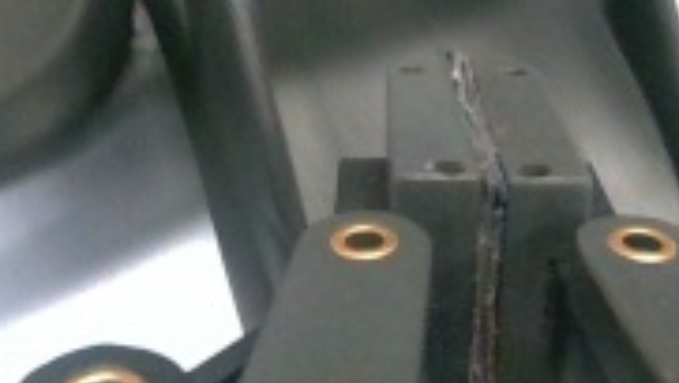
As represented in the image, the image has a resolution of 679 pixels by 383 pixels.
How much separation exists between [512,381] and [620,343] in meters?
0.022

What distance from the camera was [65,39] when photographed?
153 millimetres

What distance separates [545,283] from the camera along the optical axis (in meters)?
0.083

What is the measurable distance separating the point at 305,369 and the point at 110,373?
1.6 centimetres

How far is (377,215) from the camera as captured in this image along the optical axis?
8.0cm

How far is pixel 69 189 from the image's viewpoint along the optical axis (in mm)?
177

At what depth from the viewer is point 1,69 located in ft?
0.486

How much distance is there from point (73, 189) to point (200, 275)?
0.112 feet

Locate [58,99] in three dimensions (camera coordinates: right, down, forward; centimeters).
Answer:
(-5.0, -1.7, 15.0)

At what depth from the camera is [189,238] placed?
0.173 meters

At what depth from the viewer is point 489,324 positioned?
8.6cm

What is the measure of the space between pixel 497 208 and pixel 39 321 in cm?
11.1

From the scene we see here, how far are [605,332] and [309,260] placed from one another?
2.6 centimetres

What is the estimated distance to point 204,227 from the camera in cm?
17.4

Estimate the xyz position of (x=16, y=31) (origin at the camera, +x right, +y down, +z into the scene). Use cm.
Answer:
(-5.9, -3.0, 15.3)

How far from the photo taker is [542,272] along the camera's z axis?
0.083 m

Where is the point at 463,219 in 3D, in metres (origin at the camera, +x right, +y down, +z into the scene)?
(0.013, 0.003, 0.082)
